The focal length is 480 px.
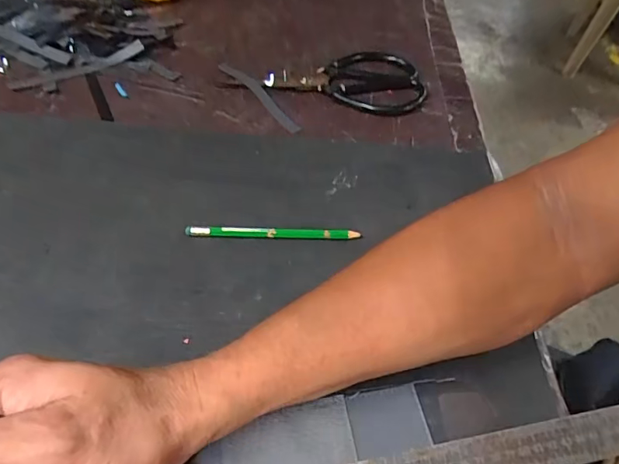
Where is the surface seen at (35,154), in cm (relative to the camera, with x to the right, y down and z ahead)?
(-24.2, -6.8, 42.5)

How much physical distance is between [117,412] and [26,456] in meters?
0.04

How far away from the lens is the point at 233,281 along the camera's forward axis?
0.36m

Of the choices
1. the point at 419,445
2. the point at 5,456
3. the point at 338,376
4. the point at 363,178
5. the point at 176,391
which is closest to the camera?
the point at 5,456

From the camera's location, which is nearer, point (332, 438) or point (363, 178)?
point (332, 438)

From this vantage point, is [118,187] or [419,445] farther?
[118,187]

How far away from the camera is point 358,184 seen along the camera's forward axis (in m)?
0.43

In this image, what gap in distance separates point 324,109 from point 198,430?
0.36 m

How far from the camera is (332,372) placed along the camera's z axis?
0.26 metres

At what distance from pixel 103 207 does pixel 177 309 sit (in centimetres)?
12.2

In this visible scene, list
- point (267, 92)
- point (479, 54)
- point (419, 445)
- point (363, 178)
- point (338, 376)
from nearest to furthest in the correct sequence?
1. point (338, 376)
2. point (419, 445)
3. point (363, 178)
4. point (267, 92)
5. point (479, 54)

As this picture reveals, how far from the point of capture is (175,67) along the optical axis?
536 millimetres

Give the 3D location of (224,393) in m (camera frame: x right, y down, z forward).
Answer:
(-0.042, 0.081, 0.239)

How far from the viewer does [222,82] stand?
521mm

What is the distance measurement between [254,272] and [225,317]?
4.3 cm

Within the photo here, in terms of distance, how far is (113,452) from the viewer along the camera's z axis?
7.97 inches

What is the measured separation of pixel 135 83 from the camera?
520 mm

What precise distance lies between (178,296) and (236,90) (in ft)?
0.83

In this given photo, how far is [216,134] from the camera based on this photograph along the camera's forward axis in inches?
18.70

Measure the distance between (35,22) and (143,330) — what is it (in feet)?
1.40

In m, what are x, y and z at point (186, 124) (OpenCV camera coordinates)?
(-0.123, -0.108, 0.484)

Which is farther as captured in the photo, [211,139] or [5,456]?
[211,139]

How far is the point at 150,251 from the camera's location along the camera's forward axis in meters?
0.38
